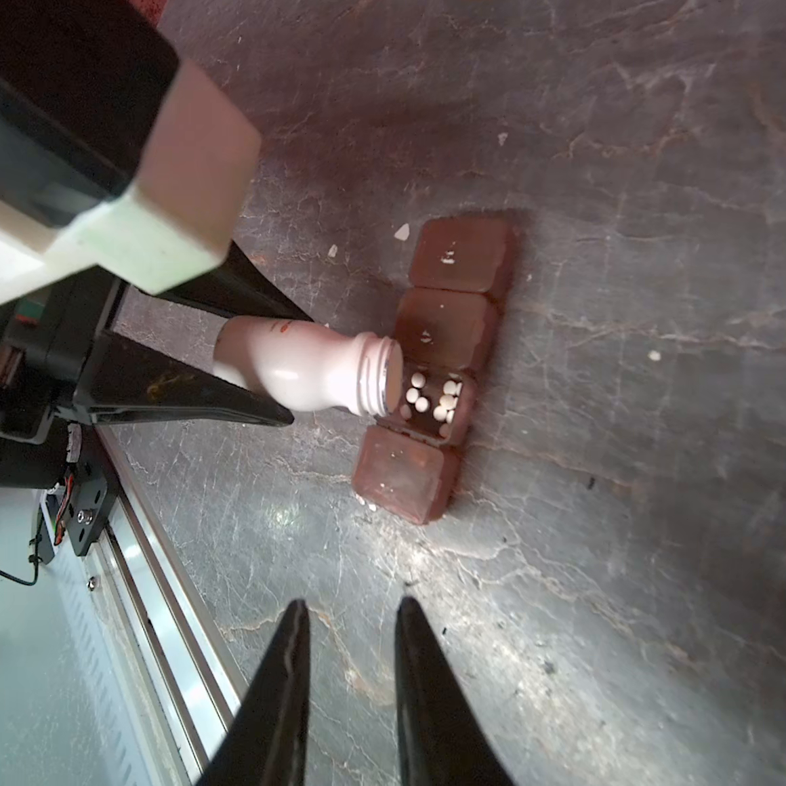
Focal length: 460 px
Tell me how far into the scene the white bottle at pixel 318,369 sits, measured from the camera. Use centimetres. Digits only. 16.7
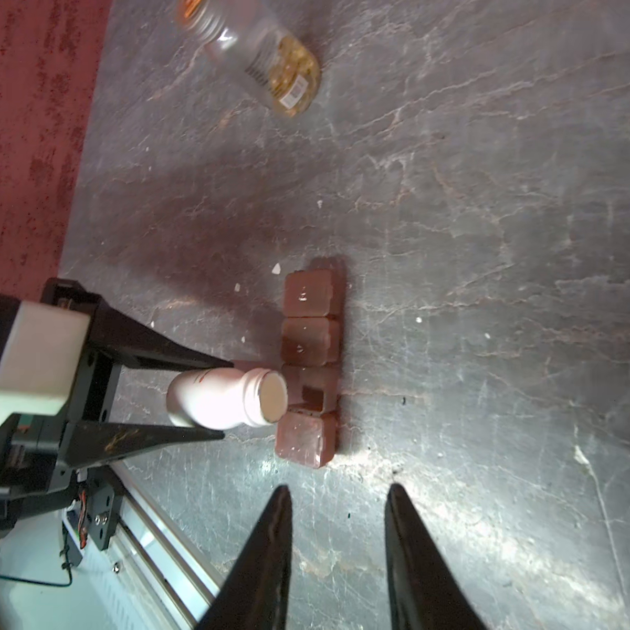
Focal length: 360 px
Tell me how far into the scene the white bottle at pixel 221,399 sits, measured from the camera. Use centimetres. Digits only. 19.5
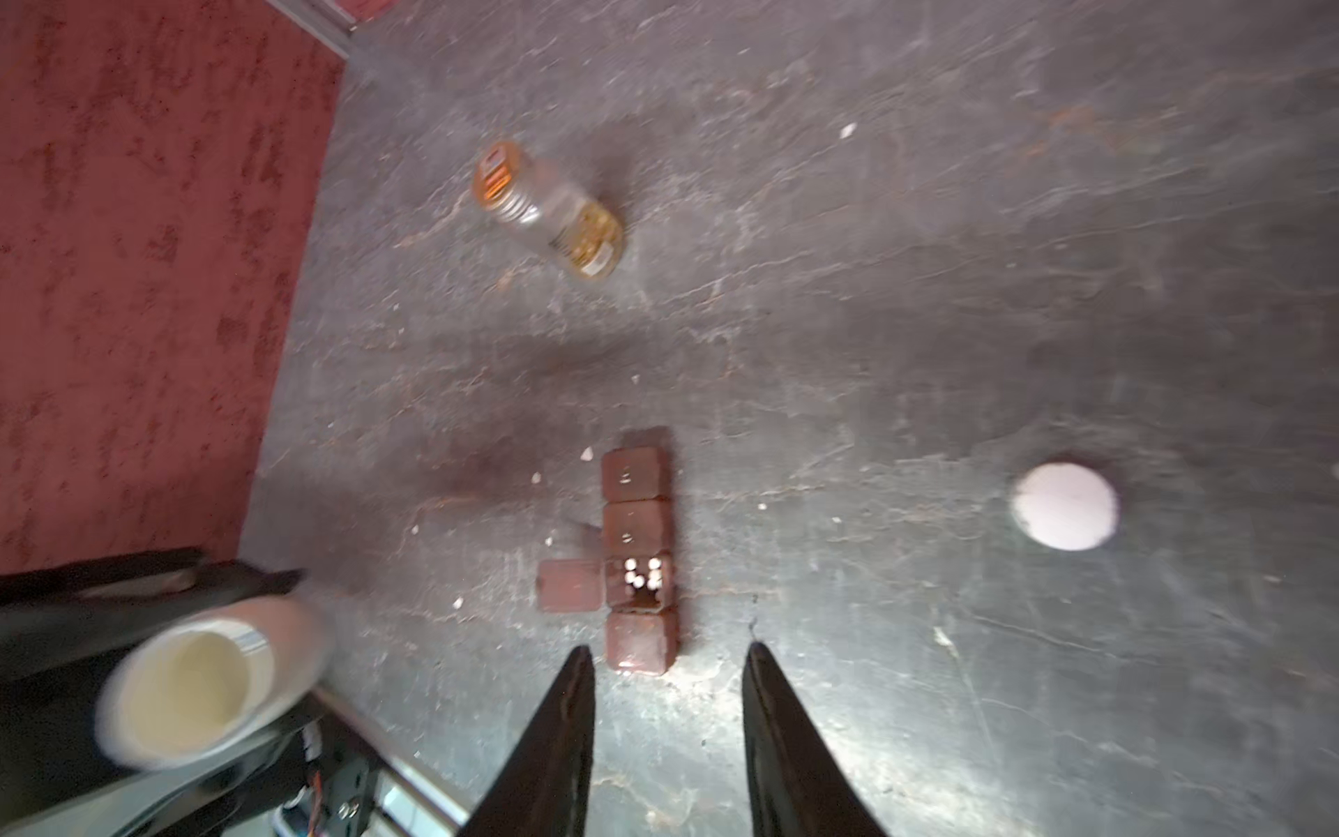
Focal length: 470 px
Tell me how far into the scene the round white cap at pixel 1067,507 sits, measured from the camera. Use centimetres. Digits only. 18.4
